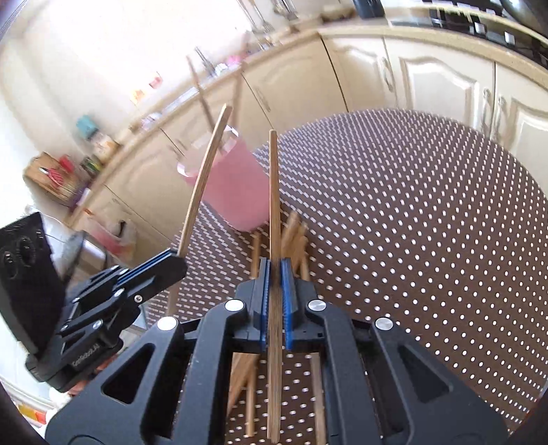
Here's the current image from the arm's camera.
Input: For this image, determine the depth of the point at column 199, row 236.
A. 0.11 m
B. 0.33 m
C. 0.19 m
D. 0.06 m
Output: B
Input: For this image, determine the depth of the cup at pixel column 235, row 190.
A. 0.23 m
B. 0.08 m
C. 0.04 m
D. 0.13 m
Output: A
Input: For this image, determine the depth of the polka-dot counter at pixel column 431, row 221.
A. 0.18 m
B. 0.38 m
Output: A
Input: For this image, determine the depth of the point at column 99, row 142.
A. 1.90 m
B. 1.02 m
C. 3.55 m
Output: B
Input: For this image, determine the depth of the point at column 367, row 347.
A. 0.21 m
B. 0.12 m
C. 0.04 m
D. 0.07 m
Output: D
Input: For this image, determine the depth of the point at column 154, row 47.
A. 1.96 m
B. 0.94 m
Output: B
